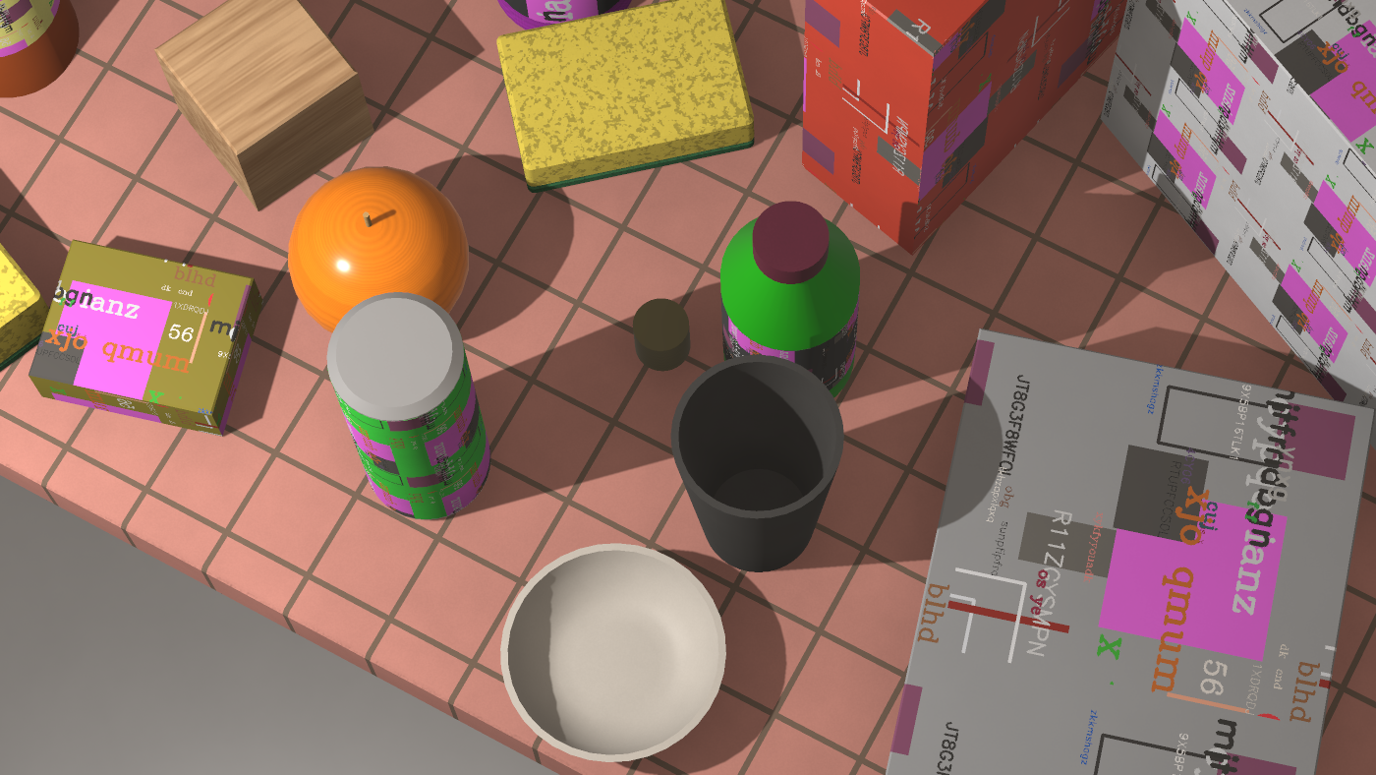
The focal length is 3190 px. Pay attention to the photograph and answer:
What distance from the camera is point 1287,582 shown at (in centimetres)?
126.6

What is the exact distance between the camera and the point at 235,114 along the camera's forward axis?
1344mm

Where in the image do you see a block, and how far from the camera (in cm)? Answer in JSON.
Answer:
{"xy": [265, 93], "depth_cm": 134.7}

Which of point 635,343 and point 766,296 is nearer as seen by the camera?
point 766,296

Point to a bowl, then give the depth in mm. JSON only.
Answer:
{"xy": [612, 652], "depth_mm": 1320}

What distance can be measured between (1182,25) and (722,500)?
0.275 meters

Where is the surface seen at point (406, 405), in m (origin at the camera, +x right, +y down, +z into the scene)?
(-0.108, 0.007, 1.221)

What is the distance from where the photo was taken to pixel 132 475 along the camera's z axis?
135.6 cm

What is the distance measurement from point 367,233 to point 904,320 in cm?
23.5

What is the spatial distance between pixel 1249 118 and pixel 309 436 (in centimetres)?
41.6

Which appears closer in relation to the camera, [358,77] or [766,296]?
[766,296]

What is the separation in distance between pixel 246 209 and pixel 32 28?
0.120 m

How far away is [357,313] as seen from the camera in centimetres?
123.5

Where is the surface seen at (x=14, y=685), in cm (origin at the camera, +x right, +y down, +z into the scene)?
(-46.4, 20.5, 219.8)

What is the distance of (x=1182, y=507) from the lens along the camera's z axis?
1278 millimetres

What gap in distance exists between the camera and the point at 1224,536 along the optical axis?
1273mm

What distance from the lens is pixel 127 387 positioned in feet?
4.395

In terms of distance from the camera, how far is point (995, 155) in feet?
4.523
